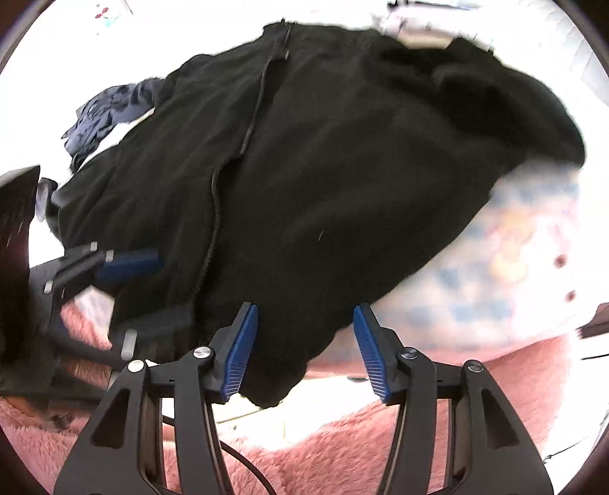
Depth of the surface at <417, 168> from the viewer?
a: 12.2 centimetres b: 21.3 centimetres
a

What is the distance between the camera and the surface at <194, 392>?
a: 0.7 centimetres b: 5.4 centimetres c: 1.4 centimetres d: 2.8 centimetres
b

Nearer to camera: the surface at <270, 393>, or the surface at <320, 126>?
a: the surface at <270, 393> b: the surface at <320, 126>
a

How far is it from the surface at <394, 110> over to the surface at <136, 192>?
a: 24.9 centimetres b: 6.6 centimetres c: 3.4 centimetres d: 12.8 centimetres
a

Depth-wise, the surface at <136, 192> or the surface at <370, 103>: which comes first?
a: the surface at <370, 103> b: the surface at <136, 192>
a

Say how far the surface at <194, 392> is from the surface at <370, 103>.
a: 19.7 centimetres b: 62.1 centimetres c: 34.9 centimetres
a

